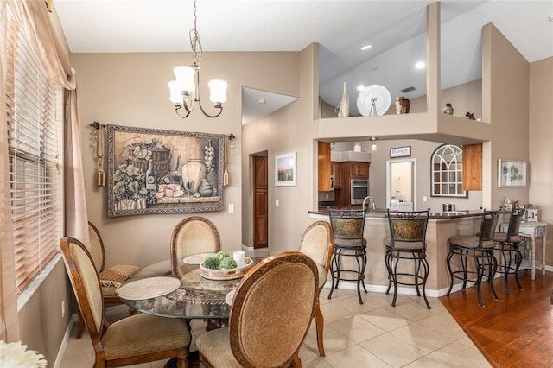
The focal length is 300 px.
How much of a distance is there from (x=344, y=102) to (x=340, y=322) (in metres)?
2.82

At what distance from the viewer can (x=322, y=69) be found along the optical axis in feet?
17.5

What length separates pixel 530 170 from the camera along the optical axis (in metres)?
5.18

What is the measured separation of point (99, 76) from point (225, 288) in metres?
2.74

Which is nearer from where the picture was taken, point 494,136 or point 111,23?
point 111,23

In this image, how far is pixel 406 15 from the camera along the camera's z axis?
379 centimetres

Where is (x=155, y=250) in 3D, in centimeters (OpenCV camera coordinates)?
(-139, 77, 341)

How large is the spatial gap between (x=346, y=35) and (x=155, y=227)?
3504 mm

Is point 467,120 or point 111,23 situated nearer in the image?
point 111,23

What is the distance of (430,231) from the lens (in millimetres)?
3773

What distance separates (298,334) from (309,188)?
2887mm

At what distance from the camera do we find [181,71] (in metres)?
2.02

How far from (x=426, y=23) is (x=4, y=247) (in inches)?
190

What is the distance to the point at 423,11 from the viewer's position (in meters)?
3.84

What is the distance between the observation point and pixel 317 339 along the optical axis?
245cm

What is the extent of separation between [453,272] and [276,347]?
11.3 ft

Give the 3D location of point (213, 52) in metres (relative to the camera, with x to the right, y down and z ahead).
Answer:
(-0.79, -1.67, 3.77)

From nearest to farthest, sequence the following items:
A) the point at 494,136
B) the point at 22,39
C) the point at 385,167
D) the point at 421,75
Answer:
1. the point at 22,39
2. the point at 494,136
3. the point at 421,75
4. the point at 385,167

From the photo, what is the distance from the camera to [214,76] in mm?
3791

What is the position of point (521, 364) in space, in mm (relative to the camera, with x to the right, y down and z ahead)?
(1931, 1427, 2342)

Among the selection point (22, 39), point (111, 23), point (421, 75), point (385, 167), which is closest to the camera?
point (22, 39)

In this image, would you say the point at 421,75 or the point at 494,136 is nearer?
the point at 494,136

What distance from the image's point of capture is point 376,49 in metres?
4.71
